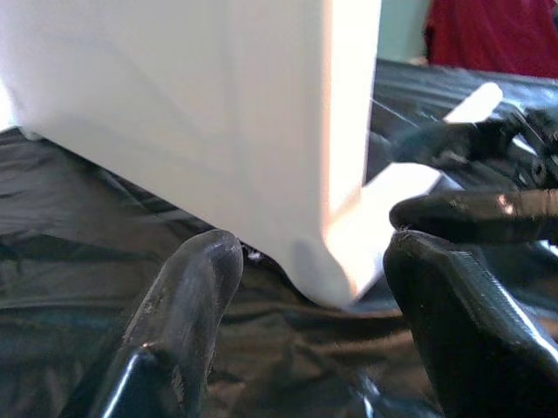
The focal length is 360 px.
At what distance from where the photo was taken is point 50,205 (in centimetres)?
33.2

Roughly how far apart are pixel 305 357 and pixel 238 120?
0.454ft

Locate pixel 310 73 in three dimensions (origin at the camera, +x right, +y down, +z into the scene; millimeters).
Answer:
(12, -58, 153)

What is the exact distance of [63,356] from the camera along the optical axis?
211mm

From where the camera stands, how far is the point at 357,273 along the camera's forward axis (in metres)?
0.220

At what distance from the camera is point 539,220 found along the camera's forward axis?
13.8cm

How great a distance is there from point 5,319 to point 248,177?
0.185 meters

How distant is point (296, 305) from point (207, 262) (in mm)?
153

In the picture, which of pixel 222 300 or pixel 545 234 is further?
pixel 545 234

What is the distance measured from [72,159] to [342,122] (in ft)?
1.166

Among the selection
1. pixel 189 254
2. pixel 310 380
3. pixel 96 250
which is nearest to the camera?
pixel 189 254

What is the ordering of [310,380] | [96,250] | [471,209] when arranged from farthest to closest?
[96,250] > [310,380] > [471,209]

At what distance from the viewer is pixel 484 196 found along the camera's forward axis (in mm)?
140

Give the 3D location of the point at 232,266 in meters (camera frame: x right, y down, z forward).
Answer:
(-0.014, 0.016, 0.097)

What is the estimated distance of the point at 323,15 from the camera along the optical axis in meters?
0.137

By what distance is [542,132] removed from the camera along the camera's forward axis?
19.1 cm

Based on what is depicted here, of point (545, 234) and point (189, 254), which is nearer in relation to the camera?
point (189, 254)

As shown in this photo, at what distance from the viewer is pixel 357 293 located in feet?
0.737

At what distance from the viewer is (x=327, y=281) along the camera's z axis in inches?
8.87

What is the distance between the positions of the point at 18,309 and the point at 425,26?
969 mm

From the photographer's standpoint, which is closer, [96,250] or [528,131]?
[528,131]

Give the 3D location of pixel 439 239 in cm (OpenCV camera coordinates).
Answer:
(3.7, 0.7, 8.3)

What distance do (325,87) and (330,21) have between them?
0.085ft
